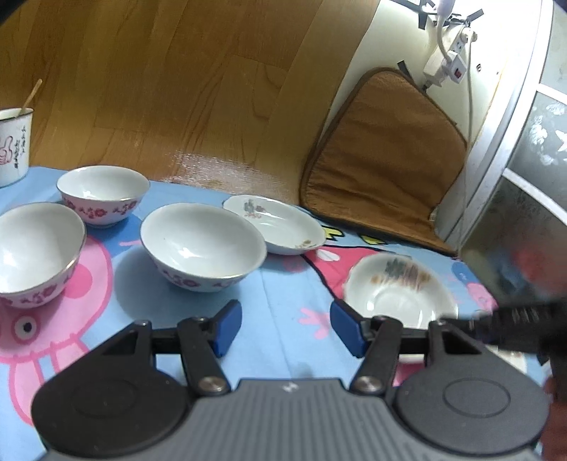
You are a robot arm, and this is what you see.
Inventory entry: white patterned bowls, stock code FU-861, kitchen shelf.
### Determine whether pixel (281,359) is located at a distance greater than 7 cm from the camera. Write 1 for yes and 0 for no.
1

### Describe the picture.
A black gripper reaches over a blue patterned cloth with several white bowls on it, with a brown pad and a wood-pattern panel behind them.

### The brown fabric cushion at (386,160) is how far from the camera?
about 45.4 cm

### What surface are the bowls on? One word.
Tablecloth

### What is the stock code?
FU-861

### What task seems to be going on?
A black gripper seems to be handling white bowls on a table.

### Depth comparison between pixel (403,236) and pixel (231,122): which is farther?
pixel (403,236)

